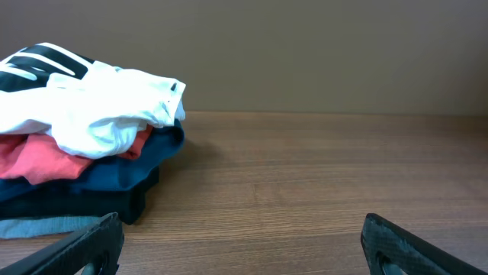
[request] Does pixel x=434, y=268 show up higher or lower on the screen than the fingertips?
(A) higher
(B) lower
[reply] (B) lower
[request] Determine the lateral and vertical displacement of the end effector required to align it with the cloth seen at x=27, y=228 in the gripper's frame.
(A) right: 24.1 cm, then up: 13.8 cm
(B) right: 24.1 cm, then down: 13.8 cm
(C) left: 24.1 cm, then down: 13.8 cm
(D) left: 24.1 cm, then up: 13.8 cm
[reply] (C) left: 24.1 cm, then down: 13.8 cm
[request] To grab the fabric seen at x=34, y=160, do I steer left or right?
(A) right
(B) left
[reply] (B) left
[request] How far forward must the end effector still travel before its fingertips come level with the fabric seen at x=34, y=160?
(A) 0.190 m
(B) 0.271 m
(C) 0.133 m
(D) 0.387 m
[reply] (C) 0.133 m
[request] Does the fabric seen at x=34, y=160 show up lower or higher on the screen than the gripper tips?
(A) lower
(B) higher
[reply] (B) higher
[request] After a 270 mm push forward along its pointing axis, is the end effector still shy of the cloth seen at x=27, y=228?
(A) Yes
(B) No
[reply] (B) No
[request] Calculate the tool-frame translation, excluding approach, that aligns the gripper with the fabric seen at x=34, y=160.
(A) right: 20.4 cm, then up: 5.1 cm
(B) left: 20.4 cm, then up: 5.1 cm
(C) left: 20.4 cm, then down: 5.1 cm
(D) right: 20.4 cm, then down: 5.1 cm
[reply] (C) left: 20.4 cm, then down: 5.1 cm
